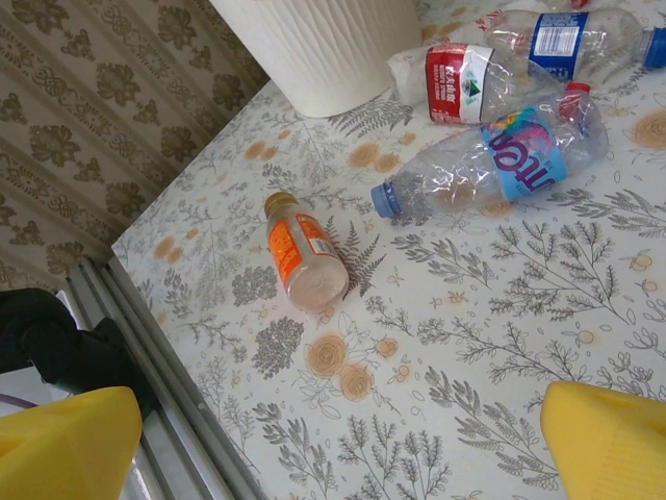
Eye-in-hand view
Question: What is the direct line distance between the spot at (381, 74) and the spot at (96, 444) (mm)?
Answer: 537

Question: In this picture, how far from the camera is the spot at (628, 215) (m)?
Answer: 0.304

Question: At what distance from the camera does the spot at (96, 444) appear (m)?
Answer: 0.078

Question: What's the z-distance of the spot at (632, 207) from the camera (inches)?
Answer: 12.0

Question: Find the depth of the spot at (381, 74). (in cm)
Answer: 53.2

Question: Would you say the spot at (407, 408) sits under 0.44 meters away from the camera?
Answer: yes

